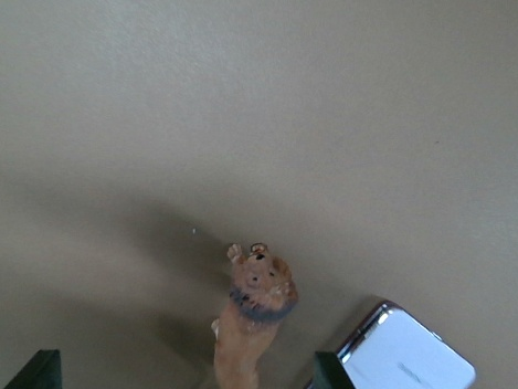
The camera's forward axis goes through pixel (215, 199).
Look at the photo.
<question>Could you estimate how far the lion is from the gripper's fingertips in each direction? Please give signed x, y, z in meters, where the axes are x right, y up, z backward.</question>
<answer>(0.033, 0.016, -0.043)</answer>
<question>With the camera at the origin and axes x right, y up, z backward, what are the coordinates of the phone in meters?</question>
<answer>(0.122, -0.109, -0.280)</answer>
